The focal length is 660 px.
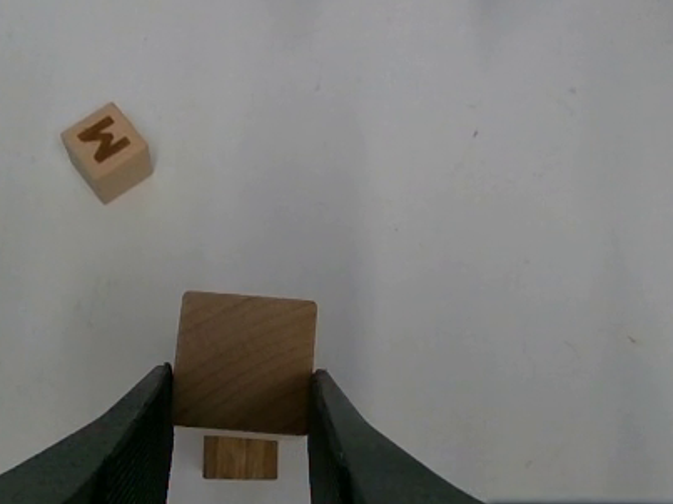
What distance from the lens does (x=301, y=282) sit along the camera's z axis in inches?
12.79

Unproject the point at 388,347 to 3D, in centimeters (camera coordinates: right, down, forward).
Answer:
(2.5, 4.7, 32.3)

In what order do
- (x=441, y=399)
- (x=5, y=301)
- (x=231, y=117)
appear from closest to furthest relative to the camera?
(x=5, y=301), (x=441, y=399), (x=231, y=117)

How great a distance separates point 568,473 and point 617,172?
16.8 cm

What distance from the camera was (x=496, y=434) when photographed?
1.051ft

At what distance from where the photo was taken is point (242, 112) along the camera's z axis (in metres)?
0.349

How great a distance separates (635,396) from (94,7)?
0.349 metres

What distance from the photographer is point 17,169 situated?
1.029 ft

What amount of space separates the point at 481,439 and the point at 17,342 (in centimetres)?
22.5

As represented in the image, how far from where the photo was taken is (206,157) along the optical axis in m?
0.336

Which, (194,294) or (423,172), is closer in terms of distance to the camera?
(194,294)

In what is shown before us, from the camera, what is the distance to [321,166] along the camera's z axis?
0.348 metres

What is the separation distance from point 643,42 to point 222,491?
13.89 inches

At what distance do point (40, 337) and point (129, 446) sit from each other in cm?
22.3

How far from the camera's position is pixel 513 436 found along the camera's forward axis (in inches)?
12.66

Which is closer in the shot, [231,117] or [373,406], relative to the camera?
[373,406]

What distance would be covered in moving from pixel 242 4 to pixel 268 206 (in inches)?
4.76

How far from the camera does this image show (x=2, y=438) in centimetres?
27.3

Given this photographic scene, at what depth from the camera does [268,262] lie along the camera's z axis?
0.325m

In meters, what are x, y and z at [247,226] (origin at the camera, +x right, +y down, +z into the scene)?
(-0.045, -0.013, 0.329)

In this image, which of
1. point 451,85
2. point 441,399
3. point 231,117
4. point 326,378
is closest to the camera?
point 326,378

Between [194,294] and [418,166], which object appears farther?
[418,166]

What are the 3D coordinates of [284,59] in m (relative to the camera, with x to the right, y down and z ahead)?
(-0.029, -0.105, 0.364)
